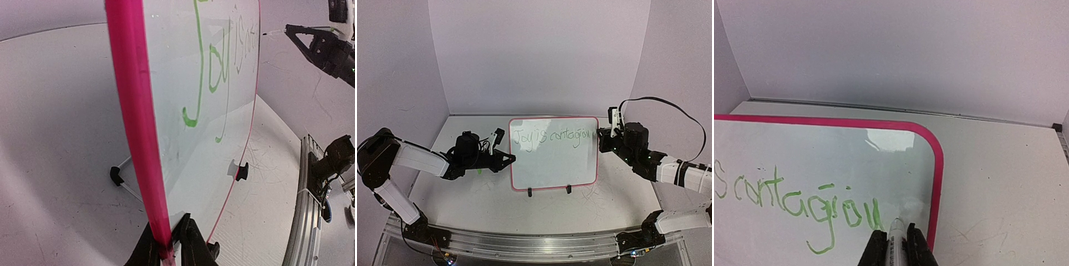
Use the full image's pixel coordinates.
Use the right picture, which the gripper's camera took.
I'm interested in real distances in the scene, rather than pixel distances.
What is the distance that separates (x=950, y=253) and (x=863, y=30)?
0.513 m

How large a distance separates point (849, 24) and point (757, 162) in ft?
1.452

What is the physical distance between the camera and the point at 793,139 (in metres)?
0.158

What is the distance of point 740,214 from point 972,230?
33.0cm

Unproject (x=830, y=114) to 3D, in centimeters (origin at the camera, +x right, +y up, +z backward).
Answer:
(-17.7, 5.4, -60.6)

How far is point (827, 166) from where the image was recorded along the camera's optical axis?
0.153 m

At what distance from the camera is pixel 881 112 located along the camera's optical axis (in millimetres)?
592

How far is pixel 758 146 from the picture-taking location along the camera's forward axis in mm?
165

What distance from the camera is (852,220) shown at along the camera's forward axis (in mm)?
153

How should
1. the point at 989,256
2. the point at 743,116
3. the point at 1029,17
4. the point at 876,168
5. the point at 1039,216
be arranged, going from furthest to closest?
the point at 1029,17, the point at 1039,216, the point at 989,256, the point at 743,116, the point at 876,168

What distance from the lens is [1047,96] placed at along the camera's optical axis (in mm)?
455

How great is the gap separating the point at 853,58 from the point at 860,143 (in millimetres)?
467

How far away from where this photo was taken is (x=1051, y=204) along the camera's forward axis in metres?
0.317

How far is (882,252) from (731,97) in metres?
0.942

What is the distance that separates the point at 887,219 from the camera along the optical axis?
14.7 cm

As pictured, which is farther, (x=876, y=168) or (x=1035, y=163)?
(x=1035, y=163)

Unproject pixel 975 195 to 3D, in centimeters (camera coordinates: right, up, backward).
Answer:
(15.3, -11.5, -36.1)

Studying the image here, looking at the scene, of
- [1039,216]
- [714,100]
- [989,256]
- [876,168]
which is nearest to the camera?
[876,168]

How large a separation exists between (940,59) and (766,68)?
606 mm

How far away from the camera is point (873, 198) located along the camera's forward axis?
0.486ft

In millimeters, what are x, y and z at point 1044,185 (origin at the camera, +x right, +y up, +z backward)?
(307, -108, -350)

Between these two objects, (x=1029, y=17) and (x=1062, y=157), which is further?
(x=1062, y=157)

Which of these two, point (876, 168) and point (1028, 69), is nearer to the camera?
point (876, 168)
